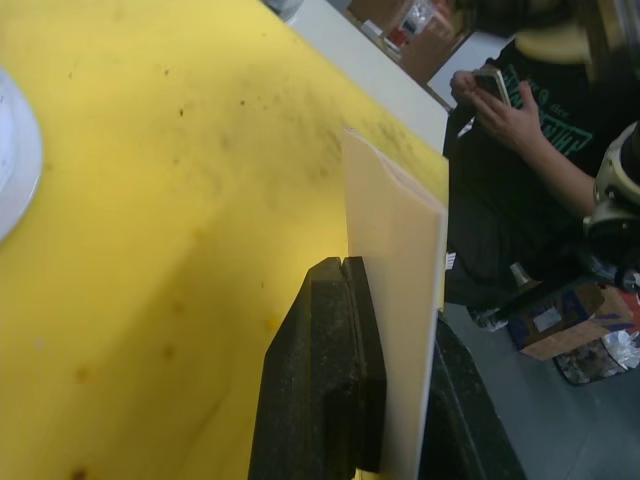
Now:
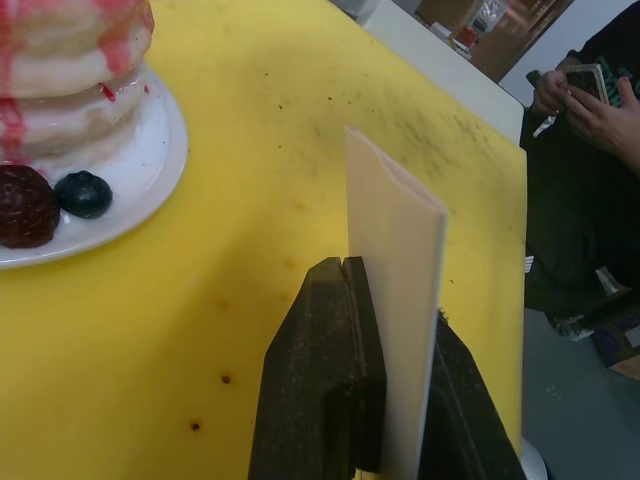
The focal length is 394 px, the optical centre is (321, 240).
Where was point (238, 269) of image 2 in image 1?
[108, 323]
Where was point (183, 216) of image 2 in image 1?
[34, 257]
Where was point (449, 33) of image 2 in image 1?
[380, 32]
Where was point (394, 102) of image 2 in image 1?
[316, 107]
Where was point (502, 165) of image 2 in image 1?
[425, 175]
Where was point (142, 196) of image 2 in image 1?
out of view
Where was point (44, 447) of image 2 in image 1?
out of view
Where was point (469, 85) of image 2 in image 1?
[396, 89]
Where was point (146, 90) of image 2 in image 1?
out of view
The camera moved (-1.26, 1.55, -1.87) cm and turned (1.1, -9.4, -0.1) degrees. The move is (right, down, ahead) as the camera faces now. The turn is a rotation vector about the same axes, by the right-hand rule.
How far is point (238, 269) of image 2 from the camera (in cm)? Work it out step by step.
Match in image 1: (108, 323)
Lens distortion: small
Without the rotation = (108, 323) rotated by (-1.1, 9.4, 0.1) degrees = (185, 325)
Shift in y = 325 - 269 = 56 px
Pixels from centre = 325 - 240 = 85 px
Depth = (focal length × move down - pixels from centre × move ahead) / shift = (394 × 1.55 - 85 × (-1.87)) / 56 = (610.7 - (-158.95)) / 56 = 769.65 / 56 = 13.7 cm
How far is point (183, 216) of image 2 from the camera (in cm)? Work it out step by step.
Match in image 1: (34, 257)
Lens distortion: small
Without the rotation = (34, 257) rotated by (-1.1, 9.4, 0.1) degrees = (123, 262)
Shift in x = 123 - 183 = -60 px
Pixels from centre = 123 - 321 = -198 px
Depth = (focal length × move right - pixels from centre × move ahead) / shift = (394 × (-1.26) - (-198) × (-1.87)) / (-60) = (-496.44 - 370.26) / (-60) = -866.7 / (-60) = 14.4 cm
